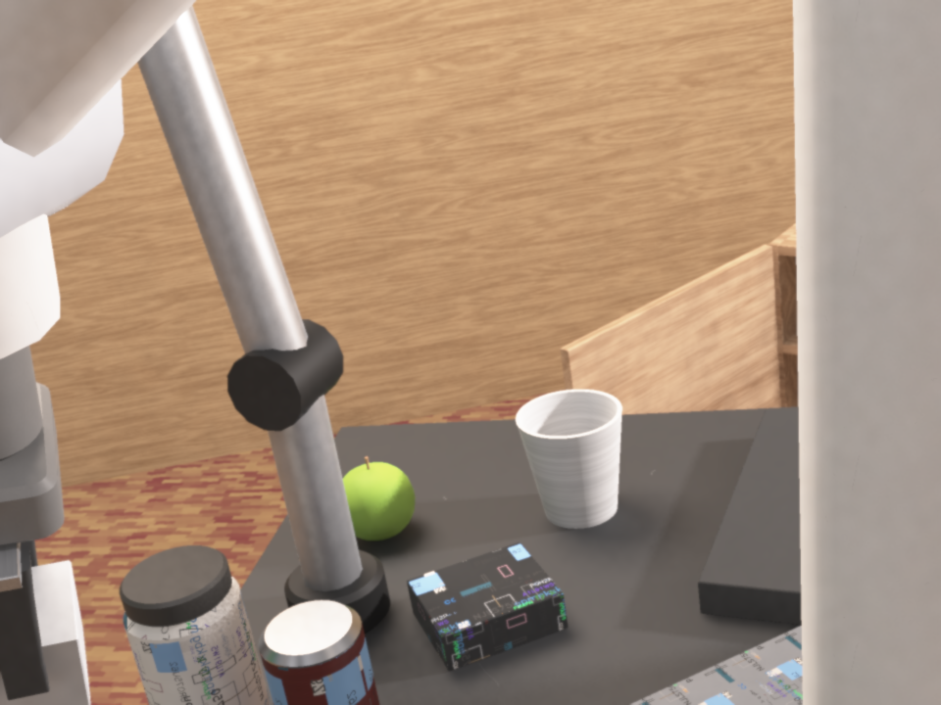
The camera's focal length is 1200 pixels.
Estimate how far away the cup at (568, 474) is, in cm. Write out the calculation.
True span ≈ 10.6 cm
Endpoints: (568, 390), (568, 527)
Span in the image = 527 − 390 = 137 px
Depth = focal length × true span / span in the image = 1200 × 10.6 / 137 = 92.8 cm
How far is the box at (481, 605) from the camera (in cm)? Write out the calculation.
True span ≈ 9.1 cm
Endpoints: (422, 628), (551, 580)
Span in the image = √((551 − 422)² + (628 − 580)²) = 138 px
Depth = focal length × true span / span in the image = 1200 × 9.1 / 138 = 79.1 cm
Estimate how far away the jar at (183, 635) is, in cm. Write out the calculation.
True span ≈ 6.2 cm
Endpoints: (132, 650), (247, 619)
Span in the image = √((247 − 132)² + (650 − 619)²) = 119 px
Depth = focal length × true span / span in the image = 1200 × 6.2 / 119 = 62.5 cm
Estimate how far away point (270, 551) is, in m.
0.942
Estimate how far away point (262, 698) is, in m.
0.677
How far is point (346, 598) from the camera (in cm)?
80.7
